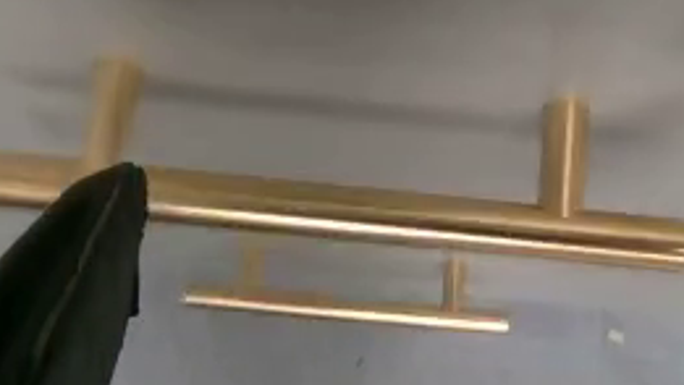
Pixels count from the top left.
What distance is the surface at (x=491, y=223) from the camera at?
Answer:
Maybe 0.196 m.
distance camera the surface at (x=347, y=339)
Answer:
That's 0.553 m.
Which of the surface at (x=517, y=357) and the surface at (x=514, y=239) is at the greater distance from the camera?
Answer:
That would be the surface at (x=517, y=357).
